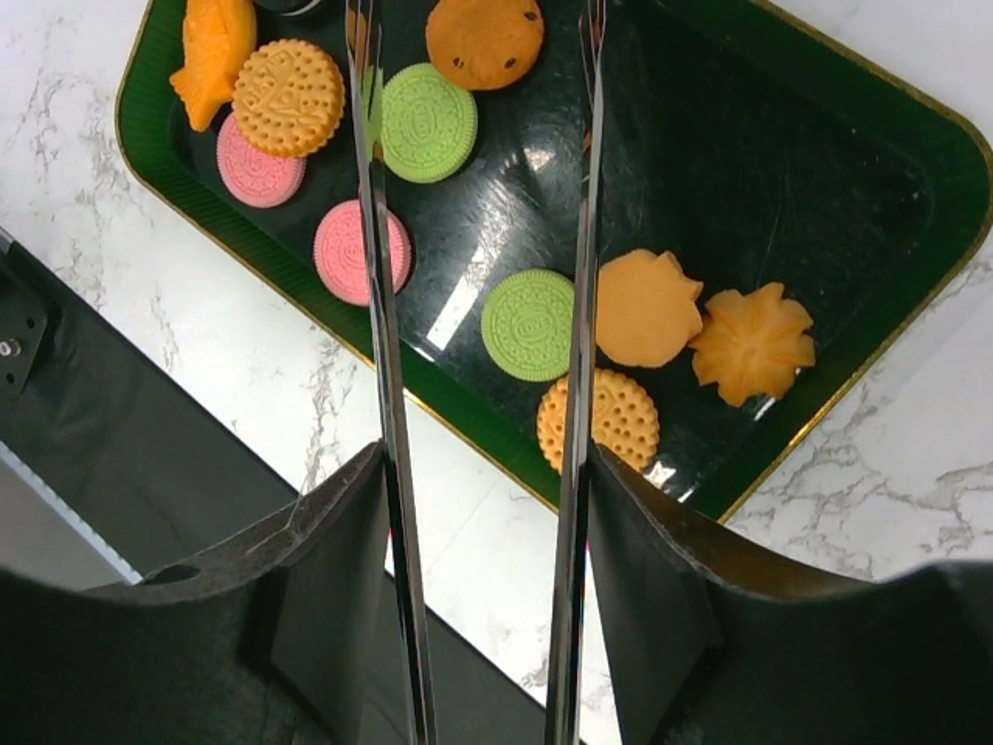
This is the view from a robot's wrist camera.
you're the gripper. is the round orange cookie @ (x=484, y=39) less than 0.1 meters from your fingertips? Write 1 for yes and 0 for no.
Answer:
0
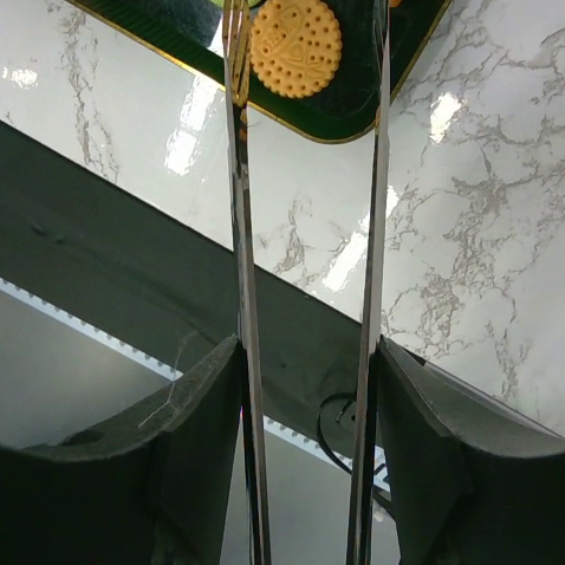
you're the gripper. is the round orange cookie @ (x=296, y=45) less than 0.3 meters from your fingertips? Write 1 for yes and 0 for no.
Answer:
1
